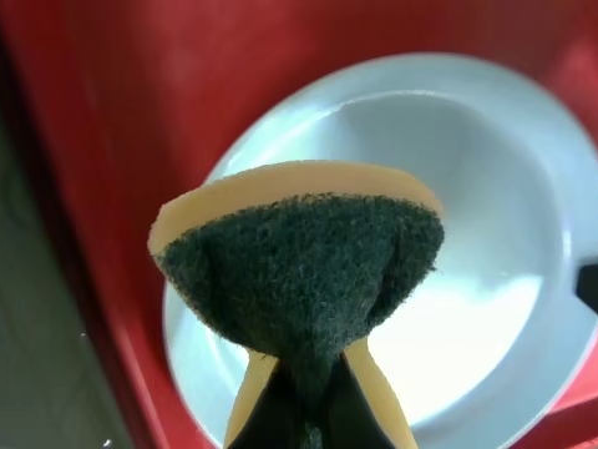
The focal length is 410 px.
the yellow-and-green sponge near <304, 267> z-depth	7.5 cm.
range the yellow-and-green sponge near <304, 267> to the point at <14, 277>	12.9 cm.
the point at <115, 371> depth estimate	16.6 cm.
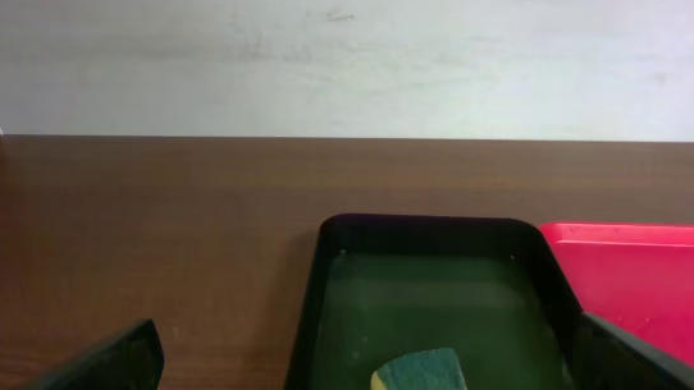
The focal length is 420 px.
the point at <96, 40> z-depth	57.9 cm.
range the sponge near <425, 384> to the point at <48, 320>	28.7 cm.
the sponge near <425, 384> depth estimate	23.8 cm.
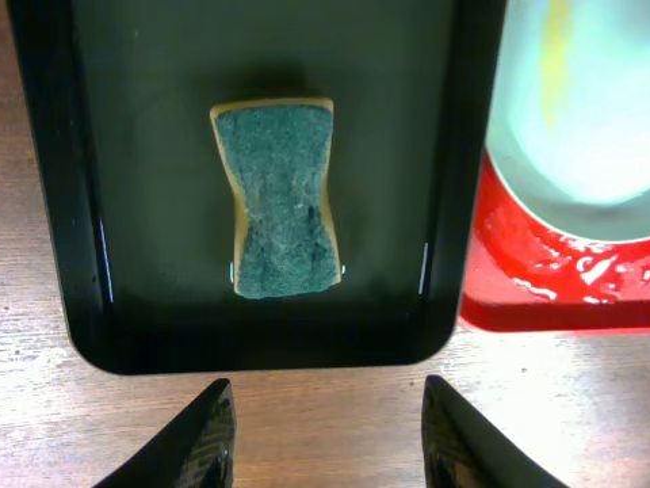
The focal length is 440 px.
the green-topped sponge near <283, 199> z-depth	20.6 cm.
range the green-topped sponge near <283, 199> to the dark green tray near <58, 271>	10.2 cm.
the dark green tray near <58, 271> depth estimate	19.0 cm.
